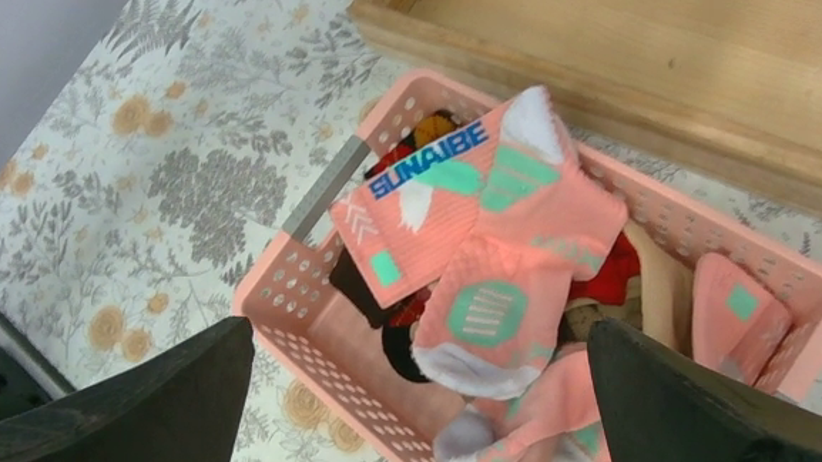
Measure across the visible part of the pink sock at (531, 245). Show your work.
Physical size ≈ 14.9 cm
Opposite edges: (473, 396), (571, 143)
Size in the image = √((571 - 473)² + (396 - 143)²) = 271 px
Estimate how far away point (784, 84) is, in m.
0.413
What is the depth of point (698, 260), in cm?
36.9
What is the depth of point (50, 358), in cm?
54.9
